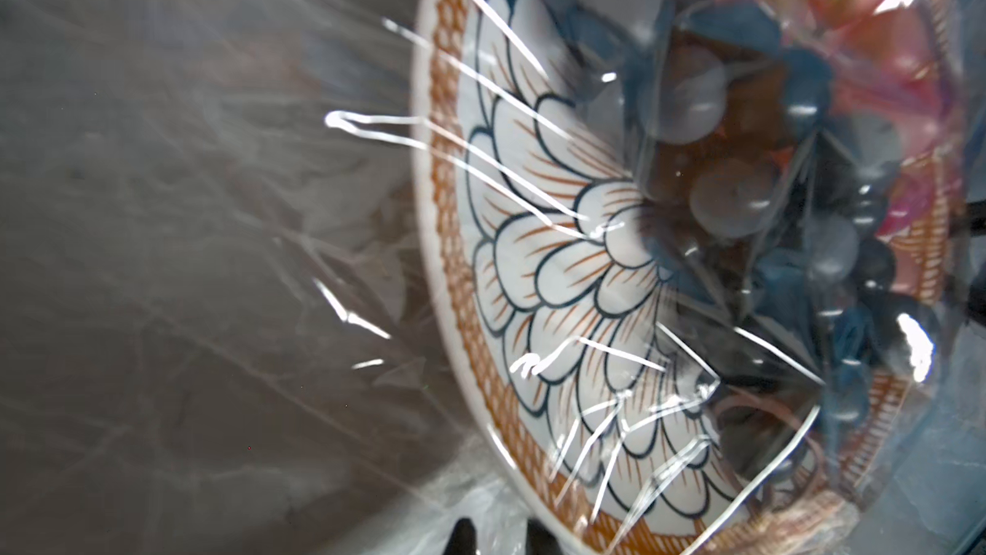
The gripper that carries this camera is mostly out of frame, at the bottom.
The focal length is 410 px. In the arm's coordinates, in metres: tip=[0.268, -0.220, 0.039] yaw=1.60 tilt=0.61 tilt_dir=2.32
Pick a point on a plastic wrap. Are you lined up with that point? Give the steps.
Plastic wrap: at (362, 325)
Where the gripper would land if it went straight down: (466, 491)
Offset right in the image ≈ -0.027 m
Offset up in the image ≈ 0.046 m
Image right, in the arm's axes = (cos(yaw), sin(yaw)) = (cos(1.60), sin(1.60)) = (-0.029, 1.000)
Image up, in the arm's axes = (-sin(yaw), cos(yaw)) = (-1.000, -0.029)
Move = offset right × image right + offset up × image up = -0.027 × (-0.029, 1.000) + 0.046 × (-1.000, -0.029) = (-0.045, -0.028) m
Target = tip + move = (0.268, -0.220) + (-0.045, -0.028) = (0.223, -0.248) m
Length of the move = √((-0.045)² + (-0.028)²) = 0.053 m
Lined up (within 0.02 m)? 0.053 ≥ 0.02, so no
